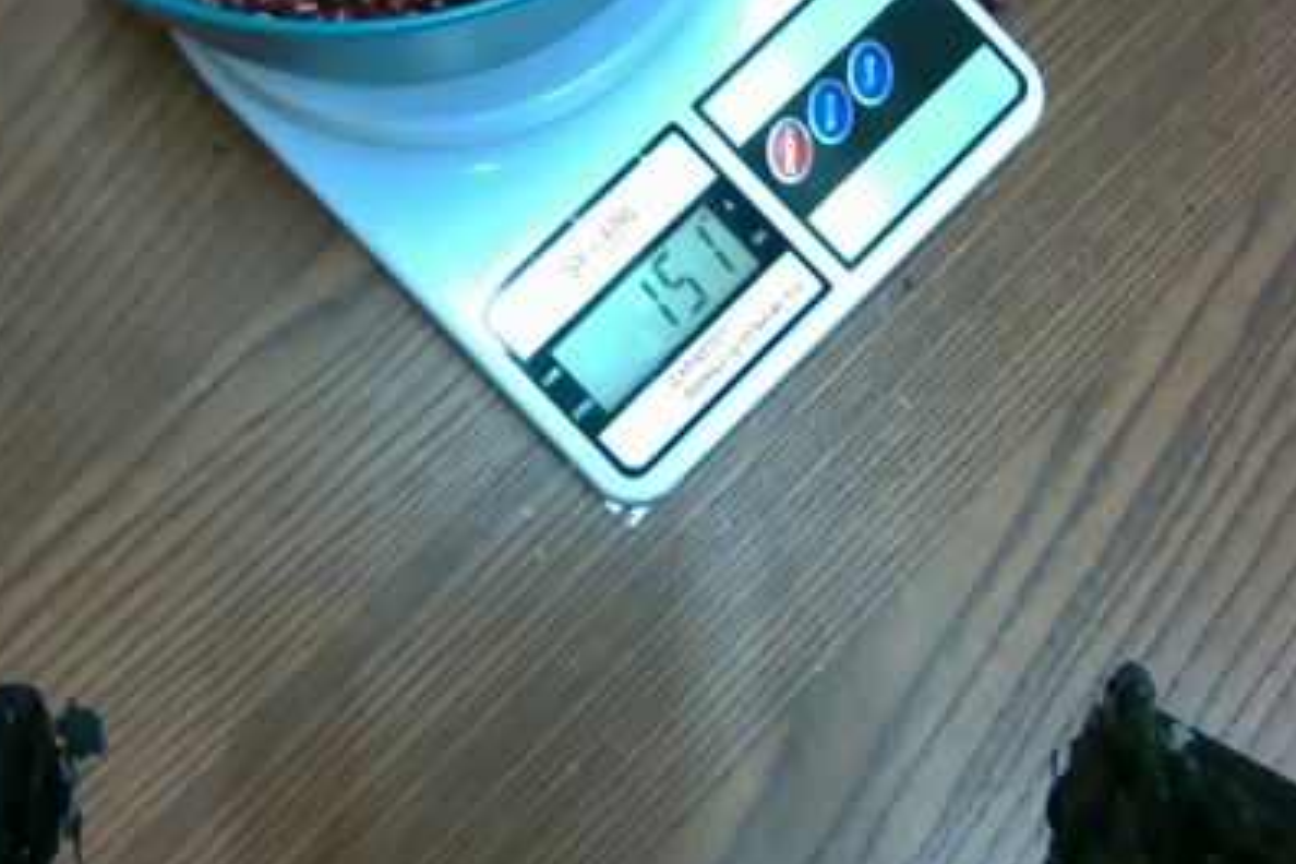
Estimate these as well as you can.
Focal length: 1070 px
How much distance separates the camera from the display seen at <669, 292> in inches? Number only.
10.0
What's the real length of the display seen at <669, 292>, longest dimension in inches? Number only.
2.0
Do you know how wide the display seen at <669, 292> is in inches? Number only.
0.8
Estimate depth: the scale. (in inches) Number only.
10.0
